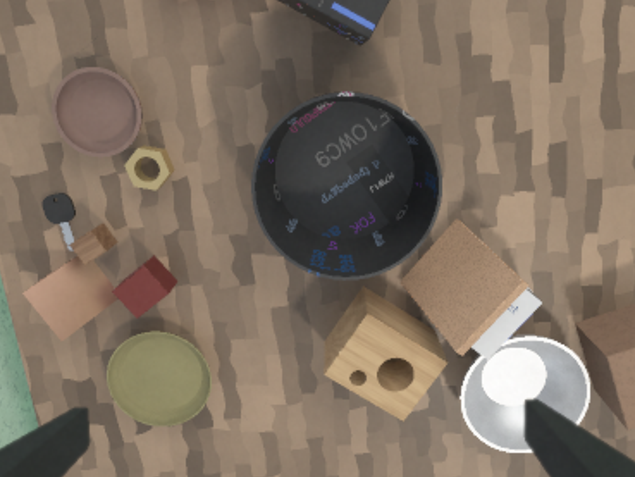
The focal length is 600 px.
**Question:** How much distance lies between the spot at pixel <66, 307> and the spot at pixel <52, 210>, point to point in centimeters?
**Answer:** 8.3

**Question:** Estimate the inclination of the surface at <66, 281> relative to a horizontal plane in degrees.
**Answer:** 43

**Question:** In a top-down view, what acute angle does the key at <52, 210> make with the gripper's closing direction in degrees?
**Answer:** 79

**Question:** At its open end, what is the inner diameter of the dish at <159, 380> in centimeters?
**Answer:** 9.1

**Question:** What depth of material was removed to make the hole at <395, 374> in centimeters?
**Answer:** 5.0

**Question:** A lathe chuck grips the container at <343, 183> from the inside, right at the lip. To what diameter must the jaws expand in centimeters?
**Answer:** 13.2

